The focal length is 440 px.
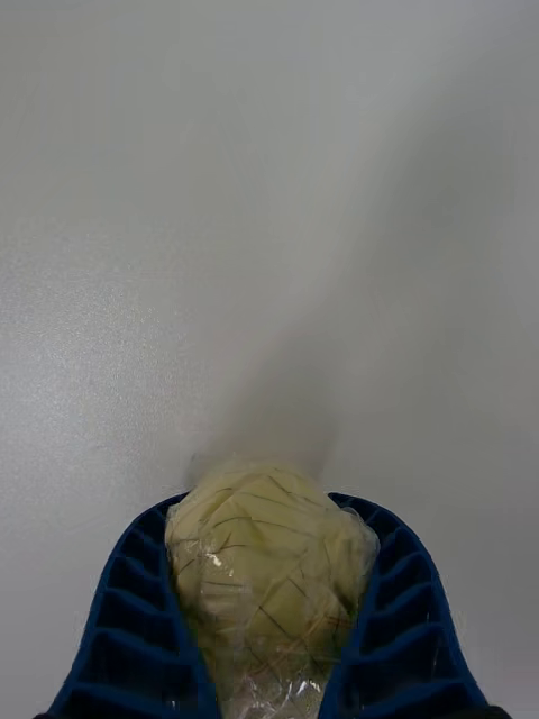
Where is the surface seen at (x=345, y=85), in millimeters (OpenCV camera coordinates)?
(24, -83, 131)

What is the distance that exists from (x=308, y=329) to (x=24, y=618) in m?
0.14

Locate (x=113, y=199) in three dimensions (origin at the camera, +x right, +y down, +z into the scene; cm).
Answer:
(-4.5, -4.9, 13.1)

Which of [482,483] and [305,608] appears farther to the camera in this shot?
[482,483]

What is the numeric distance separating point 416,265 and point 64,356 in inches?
4.48

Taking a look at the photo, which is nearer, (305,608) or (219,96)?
(305,608)

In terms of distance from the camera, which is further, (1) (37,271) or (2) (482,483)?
(2) (482,483)

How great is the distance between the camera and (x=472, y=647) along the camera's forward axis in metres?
0.16

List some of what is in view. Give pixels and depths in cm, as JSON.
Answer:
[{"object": "trash", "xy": [268, 573], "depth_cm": 9.5}]

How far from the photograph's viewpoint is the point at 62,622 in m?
0.15

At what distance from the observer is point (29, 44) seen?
123 millimetres

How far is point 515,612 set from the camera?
16.0cm

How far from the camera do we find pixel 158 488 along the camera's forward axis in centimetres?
14.3

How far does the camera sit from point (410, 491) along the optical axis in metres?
0.15

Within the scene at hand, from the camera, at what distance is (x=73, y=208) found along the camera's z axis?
130mm

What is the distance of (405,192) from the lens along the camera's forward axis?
137mm

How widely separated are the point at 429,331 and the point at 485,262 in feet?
0.09

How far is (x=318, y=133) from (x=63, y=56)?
76 millimetres
